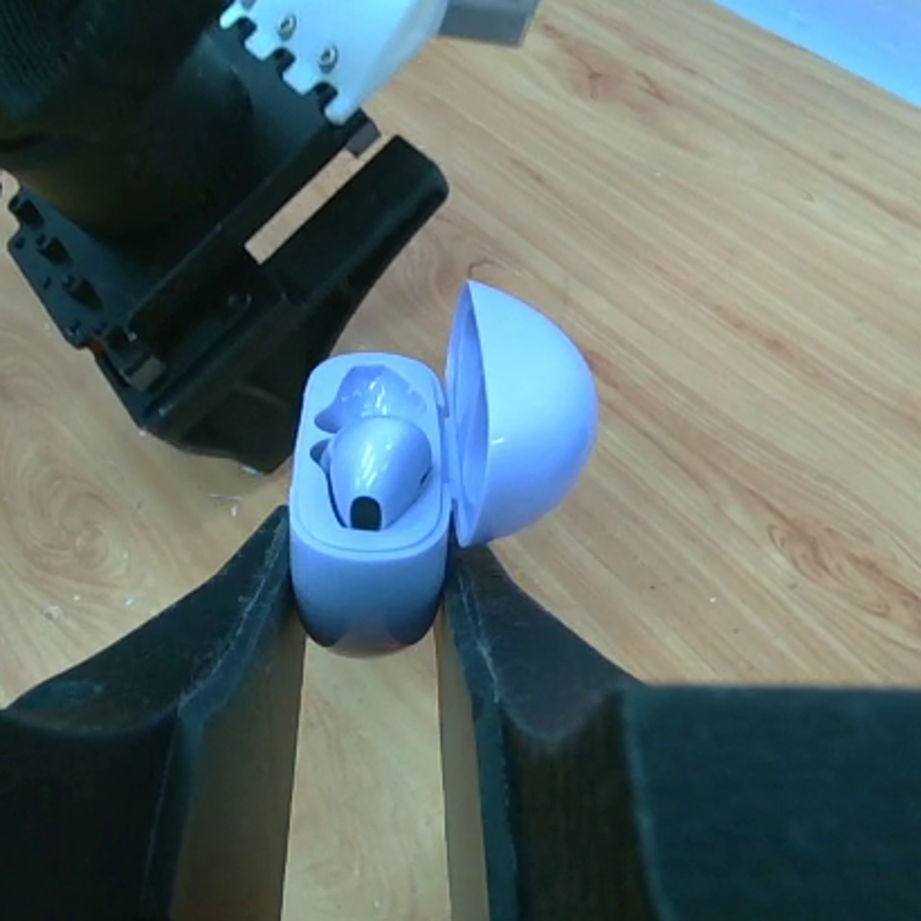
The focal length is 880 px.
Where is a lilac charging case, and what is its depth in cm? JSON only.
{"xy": [511, 423], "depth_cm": 10.1}
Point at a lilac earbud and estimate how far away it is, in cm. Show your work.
Pixel: (380, 454)
Edge pixels: (330, 486), (431, 456)
Apparent size = √((431 - 330)² + (486 - 456)²) = 105 px
Actual size ≈ 1.4 cm
Distance = focal length · actual size / apparent size = 880 · 1.4 / 105 = 11.7 cm
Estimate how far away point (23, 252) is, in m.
0.238
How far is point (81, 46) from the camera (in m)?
0.145
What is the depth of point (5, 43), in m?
0.152
